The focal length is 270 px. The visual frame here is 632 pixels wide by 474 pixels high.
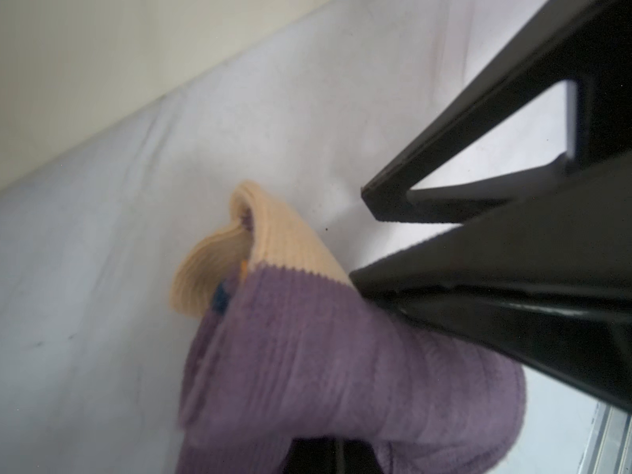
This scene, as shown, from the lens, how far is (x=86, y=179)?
80mm

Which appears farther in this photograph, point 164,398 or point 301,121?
point 301,121

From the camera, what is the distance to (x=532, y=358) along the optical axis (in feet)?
0.185

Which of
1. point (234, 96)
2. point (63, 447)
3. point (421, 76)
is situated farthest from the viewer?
point (421, 76)

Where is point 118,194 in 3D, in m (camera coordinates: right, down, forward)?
(-0.058, -0.012, 0.083)

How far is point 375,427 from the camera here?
2.29 inches

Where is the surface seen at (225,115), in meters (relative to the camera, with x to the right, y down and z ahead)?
(-0.032, -0.040, 0.095)

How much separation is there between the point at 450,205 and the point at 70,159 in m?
0.116

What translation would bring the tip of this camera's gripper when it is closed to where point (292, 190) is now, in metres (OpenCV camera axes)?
(-0.014, -0.066, 0.008)

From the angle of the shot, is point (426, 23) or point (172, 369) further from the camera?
point (426, 23)

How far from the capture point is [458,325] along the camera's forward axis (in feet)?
0.208

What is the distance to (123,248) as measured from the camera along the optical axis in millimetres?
82

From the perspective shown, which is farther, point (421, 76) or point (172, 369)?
point (421, 76)

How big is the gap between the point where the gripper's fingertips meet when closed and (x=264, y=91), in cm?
10.4

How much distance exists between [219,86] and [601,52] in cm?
10.4

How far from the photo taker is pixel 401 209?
0.305 feet

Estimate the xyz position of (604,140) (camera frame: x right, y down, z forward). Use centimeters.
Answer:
(7.2, -2.2, 6.1)

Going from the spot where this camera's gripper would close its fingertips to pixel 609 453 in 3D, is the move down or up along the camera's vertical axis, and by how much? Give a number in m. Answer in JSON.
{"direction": "down", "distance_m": 0.090}

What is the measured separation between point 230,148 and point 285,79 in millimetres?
35

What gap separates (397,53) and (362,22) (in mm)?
22

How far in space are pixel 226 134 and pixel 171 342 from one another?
6.6cm

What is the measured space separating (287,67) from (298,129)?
0.077 ft

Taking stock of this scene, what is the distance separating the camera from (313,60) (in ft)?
0.363

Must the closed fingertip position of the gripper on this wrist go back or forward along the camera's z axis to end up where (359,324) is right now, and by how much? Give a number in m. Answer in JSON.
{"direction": "back", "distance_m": 0.035}

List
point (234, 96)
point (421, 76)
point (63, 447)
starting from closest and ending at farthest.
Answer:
1. point (63, 447)
2. point (234, 96)
3. point (421, 76)

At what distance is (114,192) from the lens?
0.270 ft

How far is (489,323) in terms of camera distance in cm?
6.2
